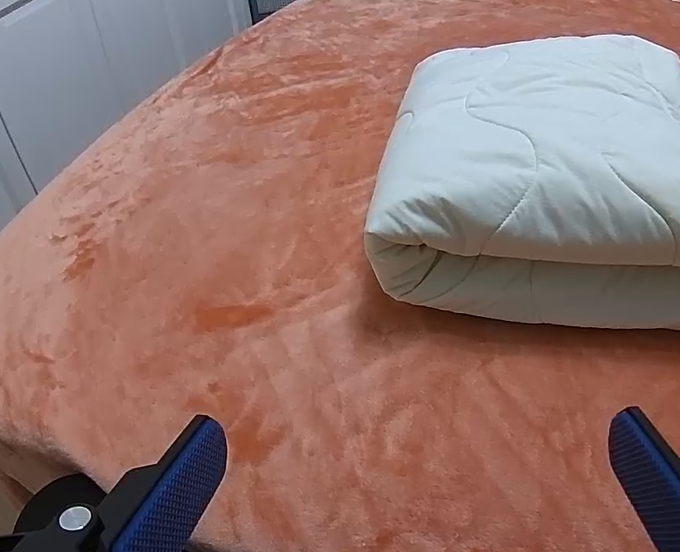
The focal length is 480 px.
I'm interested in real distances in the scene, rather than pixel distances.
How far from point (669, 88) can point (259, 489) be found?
388 mm

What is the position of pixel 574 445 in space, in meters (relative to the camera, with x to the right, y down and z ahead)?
(0.118, 0.089, 0.217)

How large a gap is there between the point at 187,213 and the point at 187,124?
200 mm

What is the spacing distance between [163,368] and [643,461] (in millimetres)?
271

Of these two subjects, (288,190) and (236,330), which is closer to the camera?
(236,330)

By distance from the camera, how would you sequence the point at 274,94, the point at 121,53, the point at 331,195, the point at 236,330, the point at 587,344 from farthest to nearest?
the point at 121,53 → the point at 274,94 → the point at 331,195 → the point at 236,330 → the point at 587,344

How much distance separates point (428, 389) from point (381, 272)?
0.071 m

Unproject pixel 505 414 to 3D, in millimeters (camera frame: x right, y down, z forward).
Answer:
(86, 74, 237)

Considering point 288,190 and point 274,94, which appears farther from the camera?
point 274,94

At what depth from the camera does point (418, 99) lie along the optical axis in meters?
0.340

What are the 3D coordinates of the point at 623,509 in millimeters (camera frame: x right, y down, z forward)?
(135, 117, 187)

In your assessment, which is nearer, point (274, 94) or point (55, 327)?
point (55, 327)

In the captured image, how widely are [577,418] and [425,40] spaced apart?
65.1 centimetres

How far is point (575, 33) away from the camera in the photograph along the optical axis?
700mm

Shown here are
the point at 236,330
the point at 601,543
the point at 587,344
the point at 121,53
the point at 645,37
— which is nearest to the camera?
the point at 601,543

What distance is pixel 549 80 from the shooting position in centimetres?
28.8

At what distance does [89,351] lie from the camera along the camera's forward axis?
304 millimetres

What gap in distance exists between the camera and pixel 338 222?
37.8 cm

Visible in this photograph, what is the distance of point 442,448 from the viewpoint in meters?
0.230

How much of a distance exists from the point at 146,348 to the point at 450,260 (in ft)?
0.665

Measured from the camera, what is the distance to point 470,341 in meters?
0.274

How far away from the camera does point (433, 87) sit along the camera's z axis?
0.341m

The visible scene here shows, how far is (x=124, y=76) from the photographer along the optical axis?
1289mm
